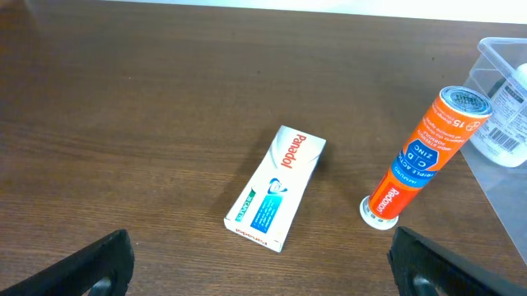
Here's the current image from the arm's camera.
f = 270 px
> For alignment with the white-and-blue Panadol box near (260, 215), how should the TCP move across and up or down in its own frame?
Left 2mm / down 72mm.
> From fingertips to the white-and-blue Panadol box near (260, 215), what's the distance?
123mm.
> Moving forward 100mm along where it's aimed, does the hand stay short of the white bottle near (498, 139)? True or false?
True.
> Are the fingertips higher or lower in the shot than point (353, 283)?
Higher.
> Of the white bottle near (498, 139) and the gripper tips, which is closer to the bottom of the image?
The gripper tips.
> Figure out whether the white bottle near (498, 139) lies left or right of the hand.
Right.
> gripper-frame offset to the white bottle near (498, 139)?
Right 231mm / down 34mm / forward 167mm.
